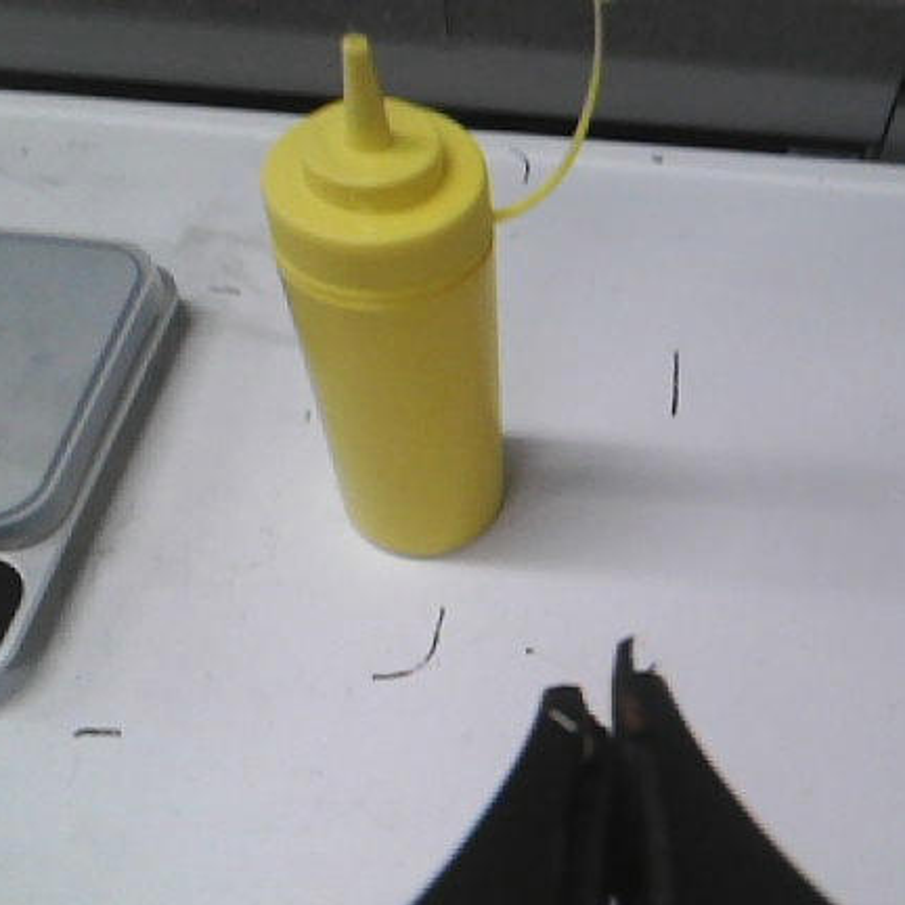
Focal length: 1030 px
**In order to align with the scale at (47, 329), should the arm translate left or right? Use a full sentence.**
To line up with the scale at (47, 329), the gripper must shift left.

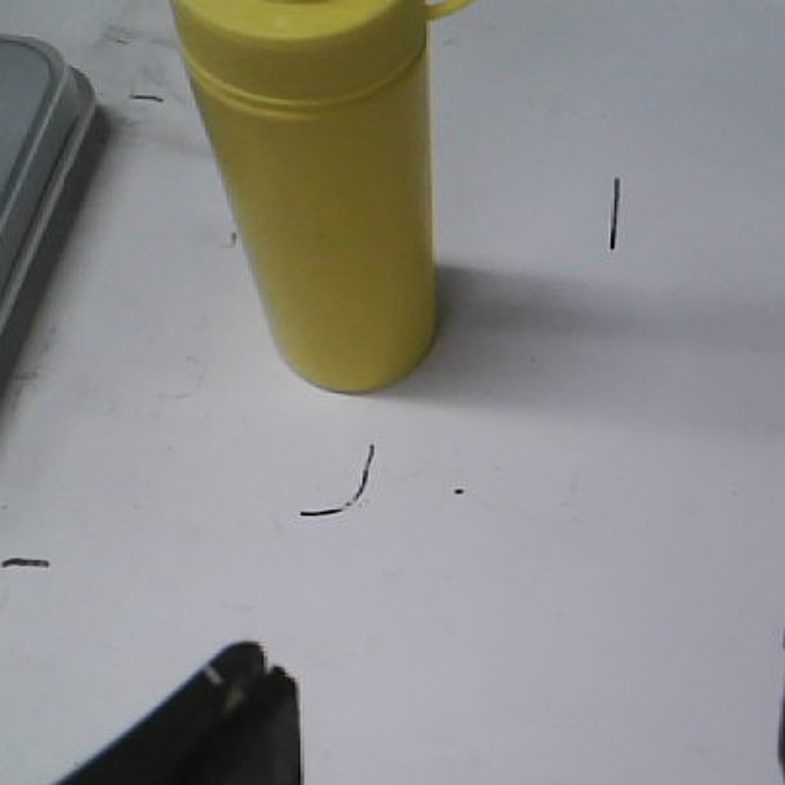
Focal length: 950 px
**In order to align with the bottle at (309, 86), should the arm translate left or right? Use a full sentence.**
To line up with the bottle at (309, 86), the gripper must shift left.

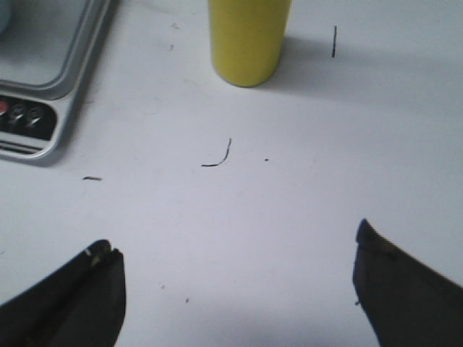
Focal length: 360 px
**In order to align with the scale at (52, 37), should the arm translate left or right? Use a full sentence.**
To line up with the scale at (52, 37), the gripper must shift left.

